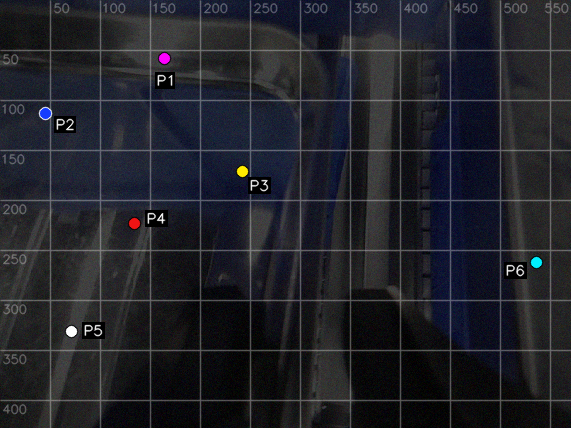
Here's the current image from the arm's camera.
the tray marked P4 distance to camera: 0.23 meters.
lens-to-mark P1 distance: 0.17 meters.
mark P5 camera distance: 0.22 meters.
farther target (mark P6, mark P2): Mark P2.
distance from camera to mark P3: 0.21 meters.
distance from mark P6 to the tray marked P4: 0.19 meters.
